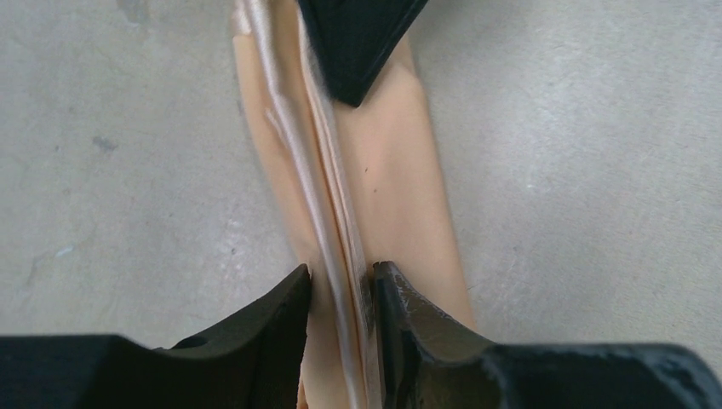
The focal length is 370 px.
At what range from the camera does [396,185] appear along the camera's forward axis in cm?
14.8

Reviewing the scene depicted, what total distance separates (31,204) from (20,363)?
177mm

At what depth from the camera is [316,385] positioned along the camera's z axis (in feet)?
0.522

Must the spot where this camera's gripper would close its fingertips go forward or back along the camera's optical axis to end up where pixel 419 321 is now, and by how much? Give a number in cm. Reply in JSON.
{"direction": "back", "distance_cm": 6.1}

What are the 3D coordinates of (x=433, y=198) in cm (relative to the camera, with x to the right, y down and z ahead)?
(2.7, -0.4, 14.9)

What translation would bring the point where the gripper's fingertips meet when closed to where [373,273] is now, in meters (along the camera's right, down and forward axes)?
(0.011, 0.002, 0.005)

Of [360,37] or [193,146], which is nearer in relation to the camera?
[360,37]

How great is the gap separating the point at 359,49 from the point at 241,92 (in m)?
0.057

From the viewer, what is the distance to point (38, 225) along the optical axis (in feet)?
0.539

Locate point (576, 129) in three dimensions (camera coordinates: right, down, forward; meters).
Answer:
(0.086, -0.032, 0.148)

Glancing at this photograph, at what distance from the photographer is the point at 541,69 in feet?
0.478

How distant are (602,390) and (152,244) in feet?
0.575

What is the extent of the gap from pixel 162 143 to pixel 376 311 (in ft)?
0.380

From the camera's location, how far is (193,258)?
0.533ft

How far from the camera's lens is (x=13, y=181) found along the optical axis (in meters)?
0.162

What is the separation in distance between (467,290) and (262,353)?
104mm

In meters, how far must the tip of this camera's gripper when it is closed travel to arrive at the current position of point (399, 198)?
0.036

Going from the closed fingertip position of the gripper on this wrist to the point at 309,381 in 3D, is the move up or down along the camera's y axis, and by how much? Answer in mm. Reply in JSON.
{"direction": "down", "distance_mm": 51}

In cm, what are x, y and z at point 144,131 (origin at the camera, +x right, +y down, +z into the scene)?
(-9.6, -3.3, 15.7)

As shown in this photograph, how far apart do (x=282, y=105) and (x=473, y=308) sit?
116 mm

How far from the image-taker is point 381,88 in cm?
14.3

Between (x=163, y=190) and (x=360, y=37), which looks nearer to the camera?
(x=360, y=37)

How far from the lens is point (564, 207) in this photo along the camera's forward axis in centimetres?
15.2

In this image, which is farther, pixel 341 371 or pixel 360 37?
pixel 341 371

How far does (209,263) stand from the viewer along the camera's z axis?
0.533 feet
